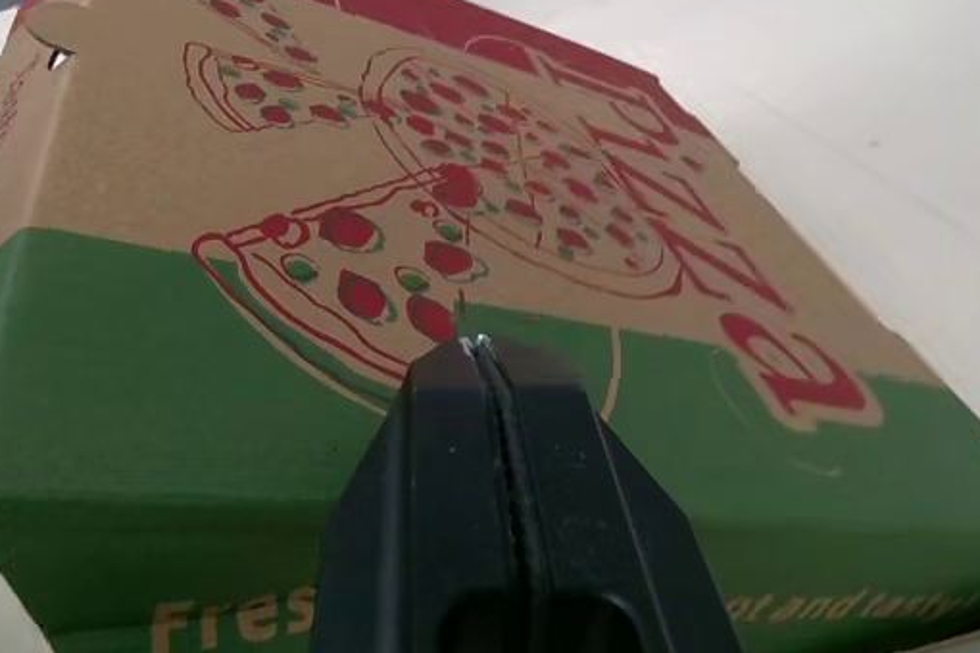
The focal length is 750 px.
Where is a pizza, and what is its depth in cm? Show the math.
Position in the image: (525, 179)
Edges: (364, 83), (676, 268)
Apparent span = √((676 - 364)² + (268 - 83)²) = 363 px
Real span ≈ 8.6 cm
Depth = focal length × real span / apparent span = 750 × 8.6 / 363 = 17.8 cm
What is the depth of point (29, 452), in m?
0.076
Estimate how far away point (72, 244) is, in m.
0.099
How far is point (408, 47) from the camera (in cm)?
21.0
